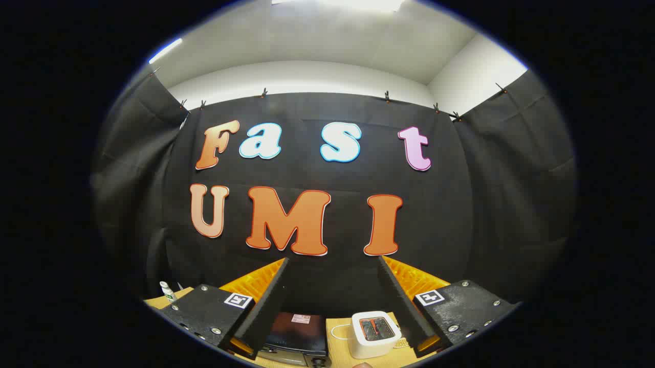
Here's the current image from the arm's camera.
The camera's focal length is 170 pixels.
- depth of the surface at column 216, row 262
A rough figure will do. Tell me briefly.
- 59 cm, roughly.
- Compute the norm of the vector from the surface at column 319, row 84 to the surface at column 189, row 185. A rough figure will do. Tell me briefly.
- approx 160 cm
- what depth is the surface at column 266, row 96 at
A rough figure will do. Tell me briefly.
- 78 cm, roughly.
